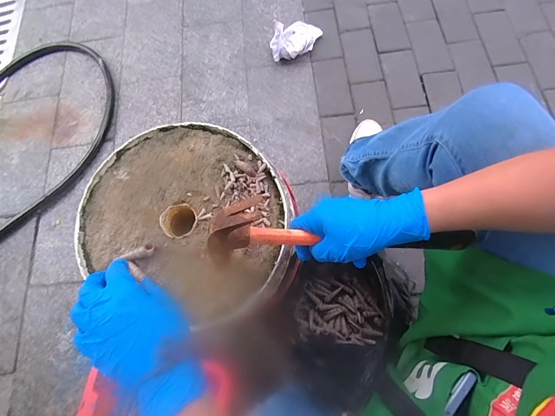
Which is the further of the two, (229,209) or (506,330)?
(506,330)

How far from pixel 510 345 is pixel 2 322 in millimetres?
1022

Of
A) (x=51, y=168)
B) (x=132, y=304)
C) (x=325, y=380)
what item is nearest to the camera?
(x=132, y=304)

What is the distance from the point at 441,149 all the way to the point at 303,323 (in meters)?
0.46

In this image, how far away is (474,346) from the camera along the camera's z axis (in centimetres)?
39.9

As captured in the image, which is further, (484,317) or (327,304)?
(327,304)

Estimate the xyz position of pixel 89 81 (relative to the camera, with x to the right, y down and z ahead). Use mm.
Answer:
(-548, -369, 910)

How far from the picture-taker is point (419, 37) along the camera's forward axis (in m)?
0.85

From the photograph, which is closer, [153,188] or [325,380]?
[153,188]

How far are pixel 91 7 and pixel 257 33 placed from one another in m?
0.55

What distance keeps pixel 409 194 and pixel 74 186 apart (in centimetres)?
84.1

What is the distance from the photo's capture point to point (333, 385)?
52.0 cm

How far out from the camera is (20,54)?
962mm

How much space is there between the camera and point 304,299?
0.71 metres

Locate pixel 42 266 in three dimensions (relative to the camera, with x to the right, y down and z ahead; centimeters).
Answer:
(-58.6, 14.6, 77.8)

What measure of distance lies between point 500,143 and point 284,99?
1.970 ft

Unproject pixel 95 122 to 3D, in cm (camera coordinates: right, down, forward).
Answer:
(-51.0, -24.0, 87.5)

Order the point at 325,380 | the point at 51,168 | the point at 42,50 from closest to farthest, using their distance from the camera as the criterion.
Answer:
the point at 325,380, the point at 51,168, the point at 42,50

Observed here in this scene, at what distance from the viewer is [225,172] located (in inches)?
17.75

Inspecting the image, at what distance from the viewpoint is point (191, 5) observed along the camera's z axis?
3.100 ft

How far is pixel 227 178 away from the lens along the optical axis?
0.45 metres

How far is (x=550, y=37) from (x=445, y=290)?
0.82m

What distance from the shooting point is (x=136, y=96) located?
2.930 ft
